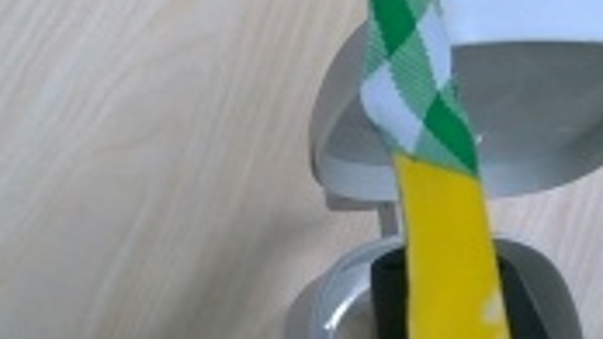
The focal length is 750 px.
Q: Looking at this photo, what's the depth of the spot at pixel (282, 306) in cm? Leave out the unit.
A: 28.4
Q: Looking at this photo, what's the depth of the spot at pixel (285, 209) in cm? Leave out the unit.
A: 29.6
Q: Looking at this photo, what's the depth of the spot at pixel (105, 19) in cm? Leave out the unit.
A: 31.1
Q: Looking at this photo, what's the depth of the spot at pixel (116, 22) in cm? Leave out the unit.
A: 31.1
